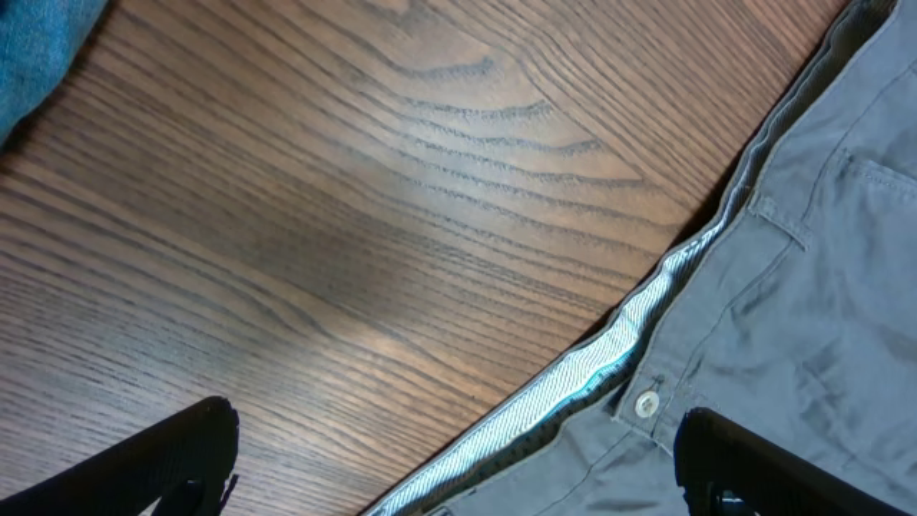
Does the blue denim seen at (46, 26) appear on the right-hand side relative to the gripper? no
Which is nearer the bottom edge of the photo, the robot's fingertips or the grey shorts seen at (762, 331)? the robot's fingertips
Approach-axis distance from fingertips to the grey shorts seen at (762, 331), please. 15.5 centimetres
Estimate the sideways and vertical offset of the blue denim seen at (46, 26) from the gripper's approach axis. 11.6 centimetres left, then 7.4 centimetres up
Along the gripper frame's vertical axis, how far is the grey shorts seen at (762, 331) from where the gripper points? 8.5 centimetres down
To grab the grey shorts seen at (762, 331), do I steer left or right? right
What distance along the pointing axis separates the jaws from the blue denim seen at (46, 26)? 7.5 centimetres
